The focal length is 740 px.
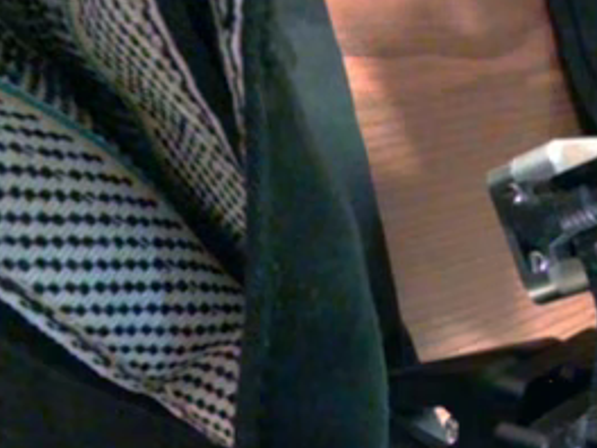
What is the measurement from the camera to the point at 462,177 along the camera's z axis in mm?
303

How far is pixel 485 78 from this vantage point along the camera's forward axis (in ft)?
1.011

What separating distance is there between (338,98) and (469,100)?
6.5 cm

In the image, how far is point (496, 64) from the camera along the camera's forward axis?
31.1 cm

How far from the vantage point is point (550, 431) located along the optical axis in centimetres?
17.3

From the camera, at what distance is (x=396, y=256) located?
28.8 centimetres

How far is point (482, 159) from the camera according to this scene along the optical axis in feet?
1.012

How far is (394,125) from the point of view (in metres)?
0.285

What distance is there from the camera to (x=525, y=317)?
32.2 cm

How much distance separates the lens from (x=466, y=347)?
1.006ft

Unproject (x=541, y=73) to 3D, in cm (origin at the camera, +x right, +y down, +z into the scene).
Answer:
(10.8, -6.7, 32.4)

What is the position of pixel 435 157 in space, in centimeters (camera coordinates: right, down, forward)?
(5.6, -2.7, 29.6)

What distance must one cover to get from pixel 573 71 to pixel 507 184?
0.515 feet

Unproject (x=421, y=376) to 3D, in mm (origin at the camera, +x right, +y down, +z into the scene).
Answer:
(38, 47, 225)
